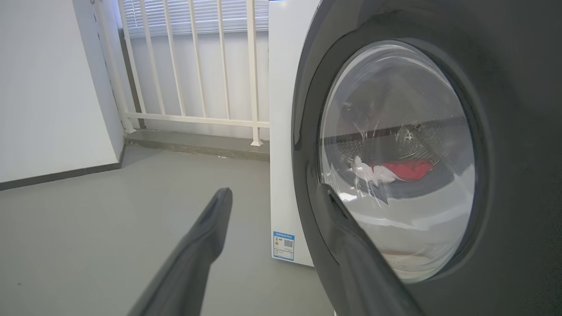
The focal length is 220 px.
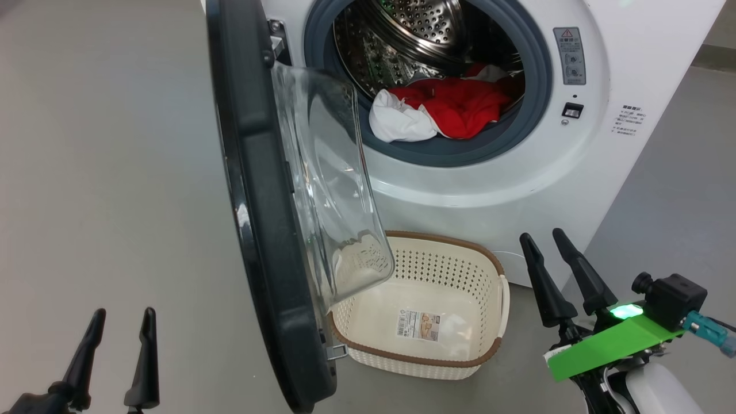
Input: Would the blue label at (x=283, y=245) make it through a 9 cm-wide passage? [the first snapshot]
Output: yes
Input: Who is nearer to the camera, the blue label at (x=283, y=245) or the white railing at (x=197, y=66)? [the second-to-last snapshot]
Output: the blue label
